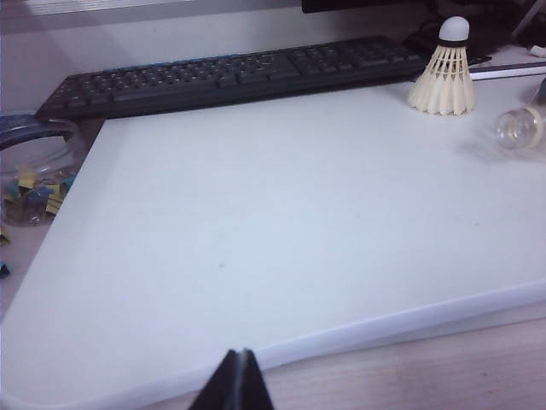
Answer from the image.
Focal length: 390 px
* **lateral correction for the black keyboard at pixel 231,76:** left
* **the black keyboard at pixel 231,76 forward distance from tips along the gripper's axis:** 0.40 metres
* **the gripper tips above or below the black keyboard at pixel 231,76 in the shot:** below
